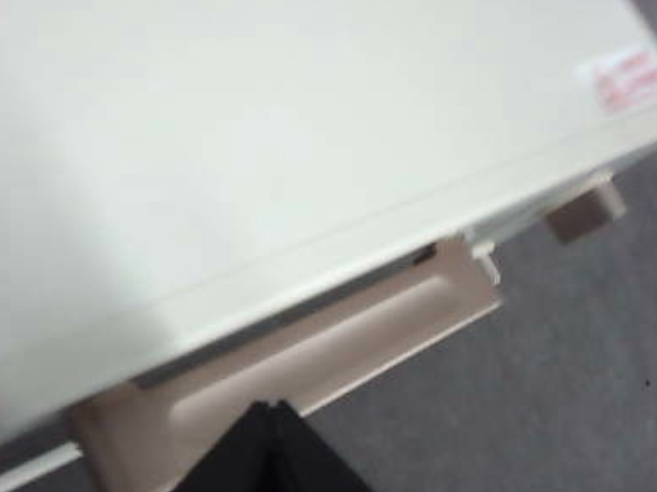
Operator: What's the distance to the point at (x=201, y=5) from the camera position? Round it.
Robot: 22 centimetres.
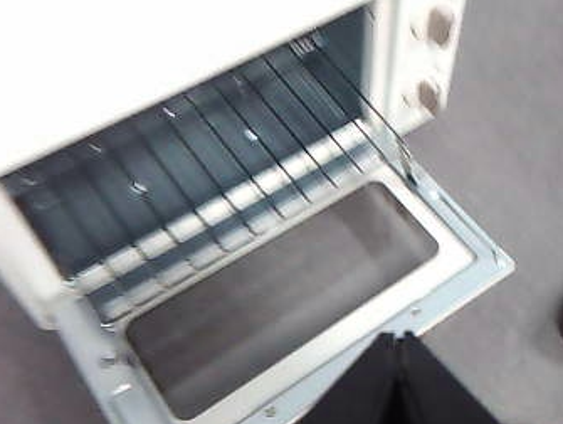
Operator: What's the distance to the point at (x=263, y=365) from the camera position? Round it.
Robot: 57 centimetres.
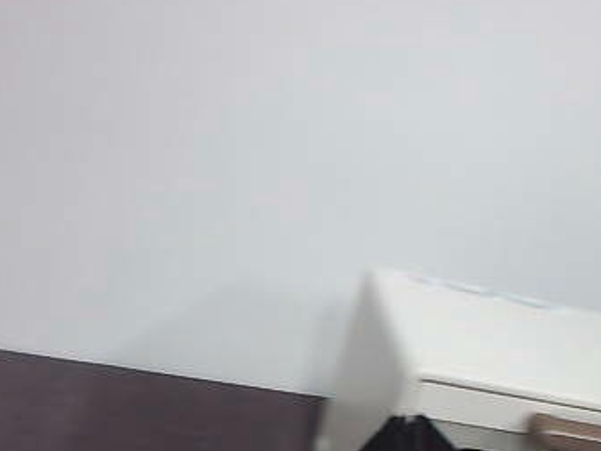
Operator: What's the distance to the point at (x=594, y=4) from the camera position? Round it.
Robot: 78 centimetres.
